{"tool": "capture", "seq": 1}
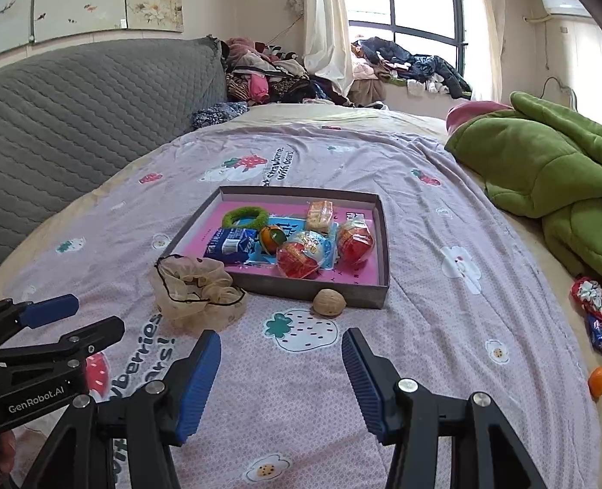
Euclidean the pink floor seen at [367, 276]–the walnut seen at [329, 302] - 8.3 cm.
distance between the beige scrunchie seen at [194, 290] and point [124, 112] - 95.6 cm.
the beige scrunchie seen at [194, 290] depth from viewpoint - 27.3 cm.
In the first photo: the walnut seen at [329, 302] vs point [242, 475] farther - The walnut seen at [329, 302].
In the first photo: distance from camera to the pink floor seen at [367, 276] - 33.0 cm.
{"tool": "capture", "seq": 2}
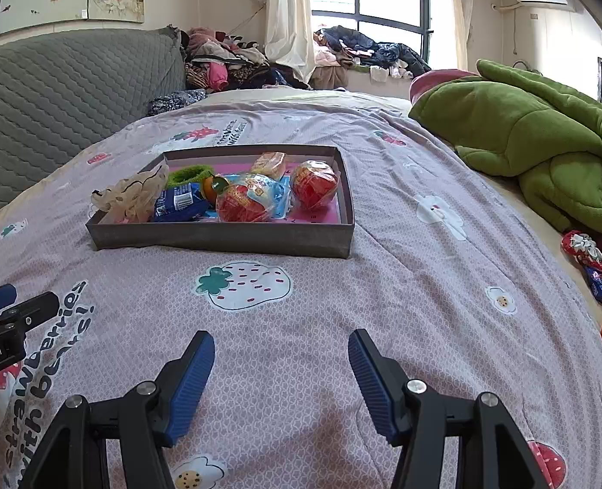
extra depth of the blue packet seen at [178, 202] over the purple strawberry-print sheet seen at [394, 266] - 4.2 cm.
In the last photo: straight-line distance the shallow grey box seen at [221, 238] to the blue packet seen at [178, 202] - 8.0 cm.
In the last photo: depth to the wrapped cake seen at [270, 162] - 34.2 cm.
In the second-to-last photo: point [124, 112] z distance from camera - 77.6 cm.
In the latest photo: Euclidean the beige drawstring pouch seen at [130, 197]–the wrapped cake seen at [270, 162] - 18.4 cm.
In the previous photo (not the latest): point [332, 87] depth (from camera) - 200.2 cm.
